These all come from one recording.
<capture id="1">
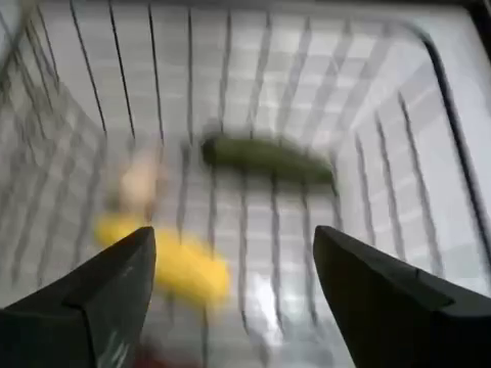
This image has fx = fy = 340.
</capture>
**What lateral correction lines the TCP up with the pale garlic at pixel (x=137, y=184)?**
left by 7.6 cm

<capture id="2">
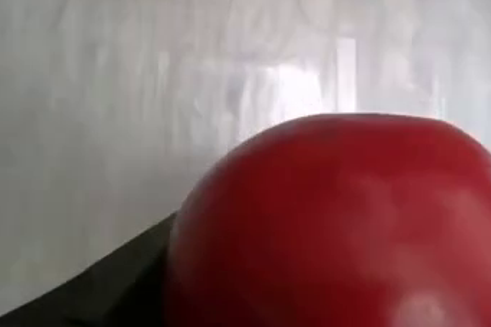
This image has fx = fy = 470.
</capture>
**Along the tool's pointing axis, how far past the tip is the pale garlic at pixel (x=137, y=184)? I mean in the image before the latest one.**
about 20.6 cm

